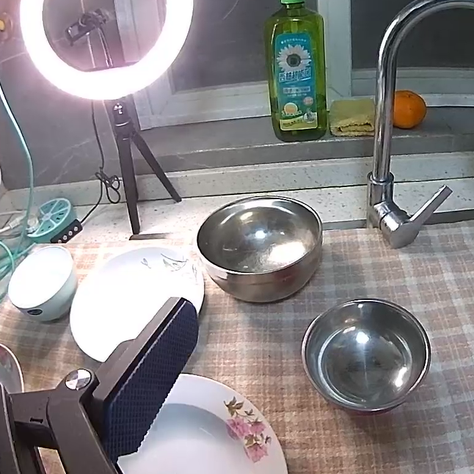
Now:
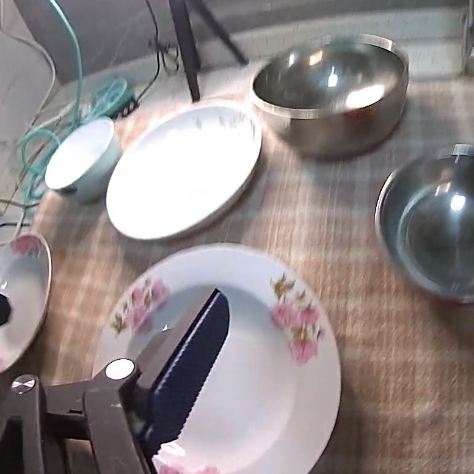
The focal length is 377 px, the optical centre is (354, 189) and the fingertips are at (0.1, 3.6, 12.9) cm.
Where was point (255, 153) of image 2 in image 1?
[198, 296]
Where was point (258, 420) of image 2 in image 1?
out of view
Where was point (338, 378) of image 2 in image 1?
[286, 470]
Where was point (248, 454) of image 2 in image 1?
out of view
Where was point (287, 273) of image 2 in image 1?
[236, 395]
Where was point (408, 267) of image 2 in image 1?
[328, 389]
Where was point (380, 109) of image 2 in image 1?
[300, 266]
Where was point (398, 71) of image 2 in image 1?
[314, 230]
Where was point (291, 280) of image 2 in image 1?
[240, 400]
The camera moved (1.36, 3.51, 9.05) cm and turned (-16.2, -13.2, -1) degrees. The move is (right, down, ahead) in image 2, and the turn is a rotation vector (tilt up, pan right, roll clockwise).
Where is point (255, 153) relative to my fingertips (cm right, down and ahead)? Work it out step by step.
Same point in image 1: (198, 296)
Lens distortion: too large to triangulate
Estimated depth: about 34.7 cm
Right of the camera: about -9.4 cm
Down from the camera: about -3.4 cm
From the fingertips = (right, down, depth) - fingertips = (-9.4, -3.4, 34.7) - (0.1, 3.6, 12.9) = (-9.5, -7.0, 21.8) cm
If I closed now, would that point be between the fingertips? no
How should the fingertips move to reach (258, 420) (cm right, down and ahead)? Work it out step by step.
Same point in image 1: out of view, so can't triangulate
Estimated depth: about 21.7 cm
Right of the camera: about -6.6 cm
Down from the camera: about 15.8 cm
From the fingertips = (right, down, depth) - fingertips = (-6.6, 15.8, 21.7) - (0.1, 3.6, 12.9) = (-6.7, 12.2, 8.8) cm
If I closed now, would that point be between the fingertips? no
